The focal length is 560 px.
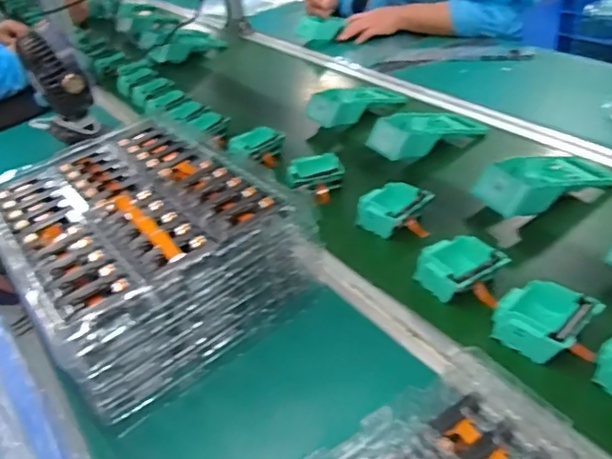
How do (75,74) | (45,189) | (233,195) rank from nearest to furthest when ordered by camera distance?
(233,195) → (45,189) → (75,74)

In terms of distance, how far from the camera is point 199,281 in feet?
1.803

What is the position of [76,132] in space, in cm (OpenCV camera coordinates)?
(-41.1, -17.3, 100.3)

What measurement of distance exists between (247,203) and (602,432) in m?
0.402

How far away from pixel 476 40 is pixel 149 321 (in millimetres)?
1084

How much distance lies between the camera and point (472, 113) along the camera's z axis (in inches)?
39.48

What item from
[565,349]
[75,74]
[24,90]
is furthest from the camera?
[24,90]

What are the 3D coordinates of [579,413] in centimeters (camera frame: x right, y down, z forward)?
(25.2, 17.0, 52.5)

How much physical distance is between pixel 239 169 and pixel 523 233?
37.7cm

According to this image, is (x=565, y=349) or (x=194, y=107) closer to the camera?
(x=565, y=349)

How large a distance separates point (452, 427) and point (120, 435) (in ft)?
1.024

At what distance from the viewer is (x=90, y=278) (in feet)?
1.751

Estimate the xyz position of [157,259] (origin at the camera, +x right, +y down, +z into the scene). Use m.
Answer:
(-0.145, 0.029, 0.546)

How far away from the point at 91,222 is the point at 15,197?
0.510 ft

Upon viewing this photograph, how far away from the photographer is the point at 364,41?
4.575ft

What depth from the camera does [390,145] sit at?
87.0 centimetres

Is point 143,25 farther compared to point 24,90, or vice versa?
point 143,25

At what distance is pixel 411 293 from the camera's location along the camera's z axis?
0.669 meters

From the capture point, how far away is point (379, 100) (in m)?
1.053

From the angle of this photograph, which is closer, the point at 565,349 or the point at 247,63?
the point at 565,349

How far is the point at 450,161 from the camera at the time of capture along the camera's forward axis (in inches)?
35.57

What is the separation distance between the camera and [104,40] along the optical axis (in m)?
1.603

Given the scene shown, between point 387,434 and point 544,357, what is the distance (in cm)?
19.6
